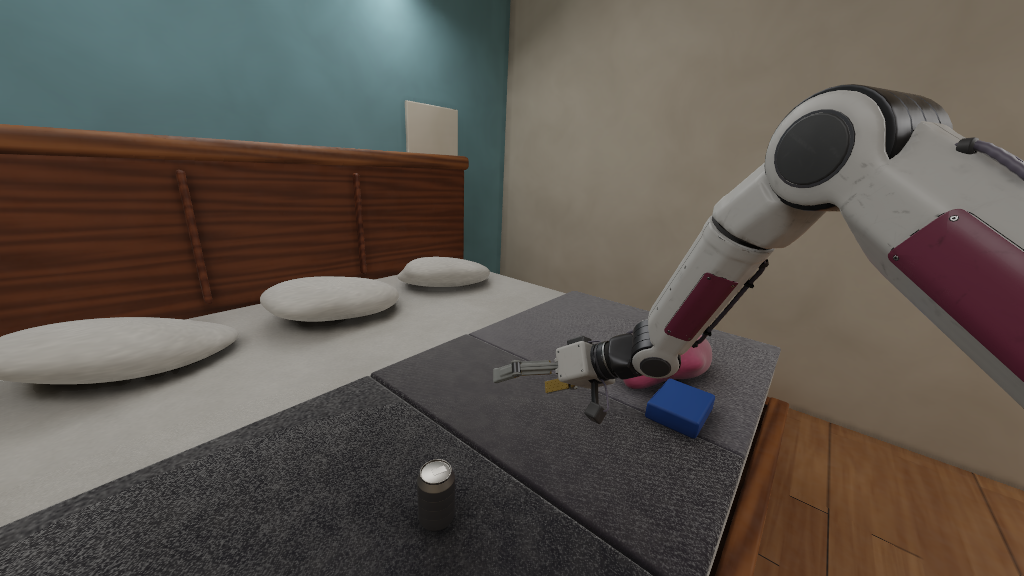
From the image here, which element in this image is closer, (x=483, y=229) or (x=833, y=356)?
(x=833, y=356)

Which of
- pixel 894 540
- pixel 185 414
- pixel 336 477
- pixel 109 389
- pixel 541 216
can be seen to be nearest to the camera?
pixel 336 477

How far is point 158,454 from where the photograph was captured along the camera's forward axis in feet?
2.707

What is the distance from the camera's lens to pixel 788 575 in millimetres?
1254

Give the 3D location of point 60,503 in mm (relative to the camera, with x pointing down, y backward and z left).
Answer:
(395, -682, 827)

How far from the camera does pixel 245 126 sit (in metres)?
1.747

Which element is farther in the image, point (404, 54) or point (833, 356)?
point (404, 54)

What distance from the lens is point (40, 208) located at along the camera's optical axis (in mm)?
1187

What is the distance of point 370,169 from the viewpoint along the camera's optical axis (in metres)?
1.991

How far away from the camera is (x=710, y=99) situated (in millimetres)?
2105

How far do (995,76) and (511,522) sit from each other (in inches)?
95.76

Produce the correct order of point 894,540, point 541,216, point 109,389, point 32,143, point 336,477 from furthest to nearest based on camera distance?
point 541,216 → point 894,540 → point 32,143 → point 109,389 → point 336,477

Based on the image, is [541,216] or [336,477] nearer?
[336,477]

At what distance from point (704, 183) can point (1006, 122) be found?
3.616 ft

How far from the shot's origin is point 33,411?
36.90 inches

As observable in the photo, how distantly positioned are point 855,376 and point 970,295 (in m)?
2.333

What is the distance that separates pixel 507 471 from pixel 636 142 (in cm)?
224.5

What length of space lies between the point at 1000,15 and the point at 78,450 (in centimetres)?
323.9

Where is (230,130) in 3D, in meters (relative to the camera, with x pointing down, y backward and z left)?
(-0.722, -1.708, 1.291)

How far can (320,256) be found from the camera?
1.897 metres

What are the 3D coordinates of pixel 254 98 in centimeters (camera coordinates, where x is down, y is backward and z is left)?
(-88.9, -174.8, 120.8)

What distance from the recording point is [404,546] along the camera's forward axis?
63.7 centimetres

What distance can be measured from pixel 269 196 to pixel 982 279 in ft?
6.643
